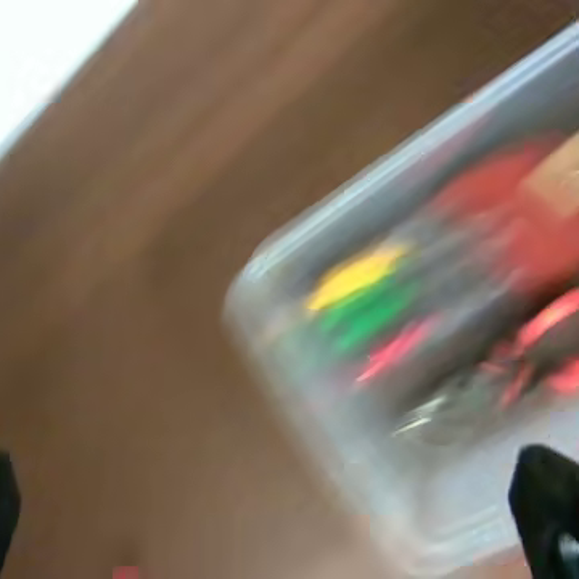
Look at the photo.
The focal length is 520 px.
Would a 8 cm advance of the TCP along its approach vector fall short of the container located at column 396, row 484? yes
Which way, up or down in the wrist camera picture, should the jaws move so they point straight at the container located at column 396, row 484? down
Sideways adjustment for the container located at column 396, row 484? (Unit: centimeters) right by 9 cm
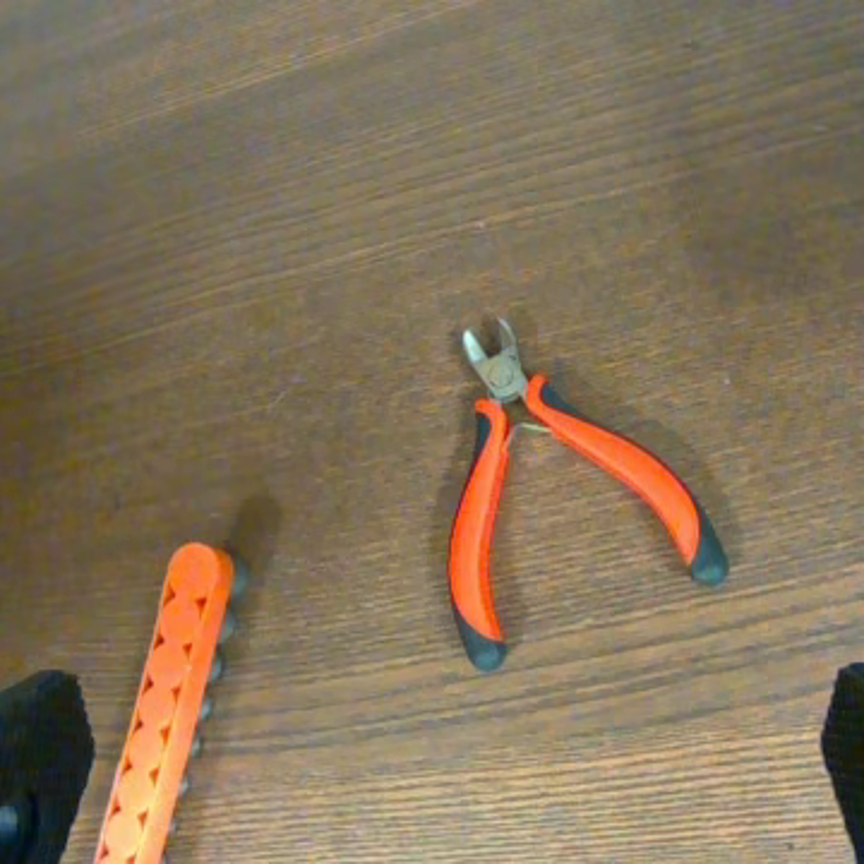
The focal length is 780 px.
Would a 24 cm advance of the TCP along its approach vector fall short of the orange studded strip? no
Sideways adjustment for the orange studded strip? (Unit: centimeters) left by 9 cm
